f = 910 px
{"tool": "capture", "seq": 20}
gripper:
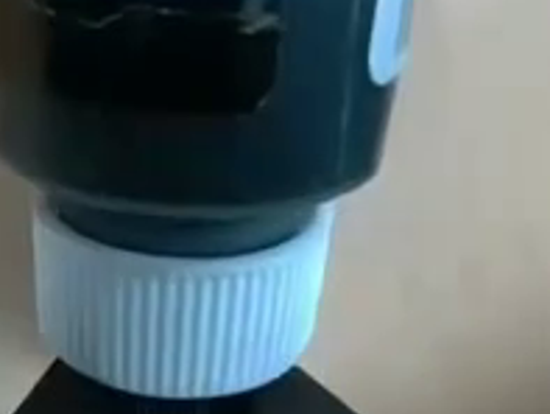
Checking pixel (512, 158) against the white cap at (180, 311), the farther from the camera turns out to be pixel (512, 158).
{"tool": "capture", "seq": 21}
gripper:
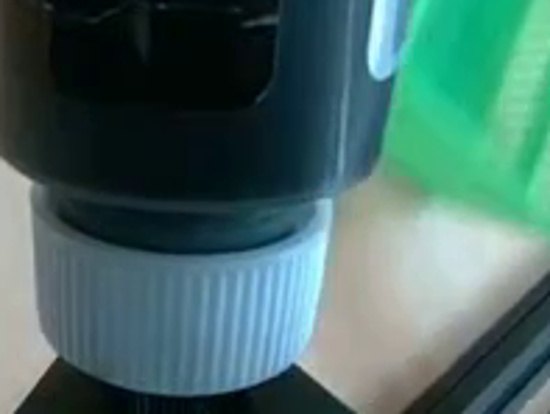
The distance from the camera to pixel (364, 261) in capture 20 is 117 mm.
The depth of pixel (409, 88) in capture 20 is 109 mm.
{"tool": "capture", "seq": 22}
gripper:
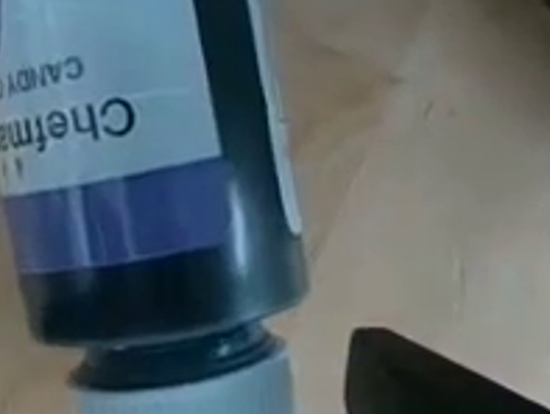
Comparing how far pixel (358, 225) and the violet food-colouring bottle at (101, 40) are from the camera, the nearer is the violet food-colouring bottle at (101, 40).
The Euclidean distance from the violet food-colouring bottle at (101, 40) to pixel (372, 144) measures 52 mm.
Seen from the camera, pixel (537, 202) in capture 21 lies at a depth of 300 mm.
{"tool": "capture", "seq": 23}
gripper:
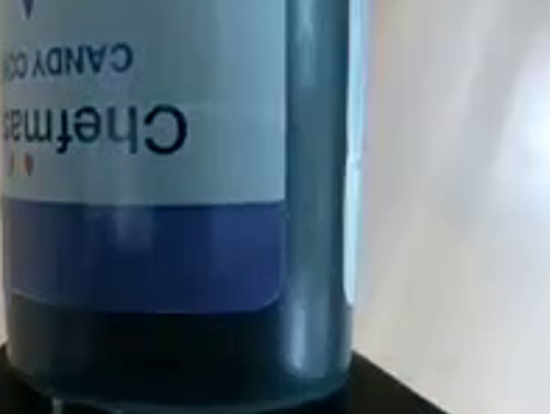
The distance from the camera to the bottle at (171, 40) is 73 mm.
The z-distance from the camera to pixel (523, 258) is 228 mm.
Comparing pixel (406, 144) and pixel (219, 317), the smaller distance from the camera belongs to pixel (219, 317).
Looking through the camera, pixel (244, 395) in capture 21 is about 87 mm away.
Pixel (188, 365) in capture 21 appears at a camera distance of 82 mm.
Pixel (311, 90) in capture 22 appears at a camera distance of 131 mm.
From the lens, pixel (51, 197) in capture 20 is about 79 mm away.
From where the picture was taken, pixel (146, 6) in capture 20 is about 65 mm away.
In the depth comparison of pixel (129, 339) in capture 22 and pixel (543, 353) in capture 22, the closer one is pixel (129, 339) in capture 22.
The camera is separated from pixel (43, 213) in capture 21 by 81 mm.
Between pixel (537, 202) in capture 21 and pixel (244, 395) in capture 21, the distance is 229 mm.
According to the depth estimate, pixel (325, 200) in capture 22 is 132 mm from the camera.
